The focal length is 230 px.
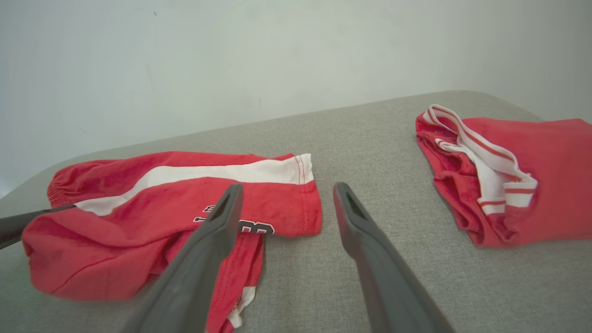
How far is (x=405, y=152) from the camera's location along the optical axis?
272mm

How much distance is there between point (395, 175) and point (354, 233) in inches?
7.33

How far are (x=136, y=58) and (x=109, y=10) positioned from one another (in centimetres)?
11.1

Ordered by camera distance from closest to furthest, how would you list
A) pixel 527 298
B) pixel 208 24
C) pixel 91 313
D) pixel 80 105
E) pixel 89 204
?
pixel 527 298 < pixel 91 313 < pixel 89 204 < pixel 208 24 < pixel 80 105

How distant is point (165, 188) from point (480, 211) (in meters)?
0.280

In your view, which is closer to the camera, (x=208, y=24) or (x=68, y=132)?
(x=208, y=24)

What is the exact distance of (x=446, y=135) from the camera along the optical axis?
0.843ft

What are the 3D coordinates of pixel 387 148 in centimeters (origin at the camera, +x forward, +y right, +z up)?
(28.5, 11.6, 4.6)

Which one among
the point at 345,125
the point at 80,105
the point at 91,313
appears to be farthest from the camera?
the point at 80,105

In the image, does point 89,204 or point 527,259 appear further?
point 89,204

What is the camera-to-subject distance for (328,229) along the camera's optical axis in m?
0.208

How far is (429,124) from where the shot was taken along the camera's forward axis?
272 millimetres

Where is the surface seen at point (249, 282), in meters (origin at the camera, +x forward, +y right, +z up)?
(0.174, -0.037, -0.078)

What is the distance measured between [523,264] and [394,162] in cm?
14.4

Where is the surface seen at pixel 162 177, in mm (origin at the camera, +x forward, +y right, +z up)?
(229, -139, 7)

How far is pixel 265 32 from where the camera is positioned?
1.700 feet

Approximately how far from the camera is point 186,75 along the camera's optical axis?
0.579 meters

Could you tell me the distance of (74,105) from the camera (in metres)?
0.633

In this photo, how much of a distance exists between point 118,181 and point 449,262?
347 millimetres

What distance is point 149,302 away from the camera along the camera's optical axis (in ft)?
0.183

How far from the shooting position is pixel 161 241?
0.542 feet

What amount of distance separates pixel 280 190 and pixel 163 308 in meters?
0.162

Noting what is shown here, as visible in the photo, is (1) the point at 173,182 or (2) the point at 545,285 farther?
(1) the point at 173,182
